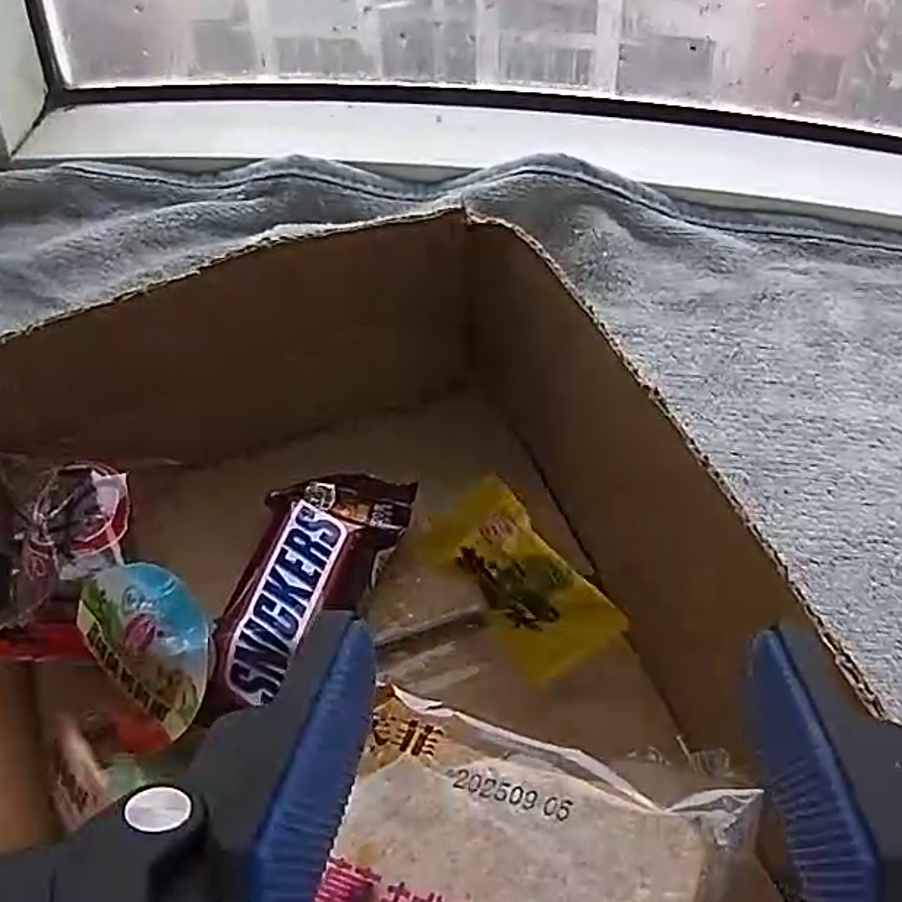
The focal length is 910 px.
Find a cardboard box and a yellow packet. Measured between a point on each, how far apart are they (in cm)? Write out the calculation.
Cardboard box: pixel (440, 352), depth ≈ 26.5 cm
Yellow packet: pixel (552, 617), depth ≈ 22.2 cm
Difference in the image plane ≈ 7.7 cm
Depth difference = 26.5 - 22.2 = 4.3 cm
Distance = √(difference in the image plane² + depth difference²) = √(7.7² + 4.3²) = 8.8 cm
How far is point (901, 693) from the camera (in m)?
0.212
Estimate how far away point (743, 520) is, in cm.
17.2
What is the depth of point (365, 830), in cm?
14.8
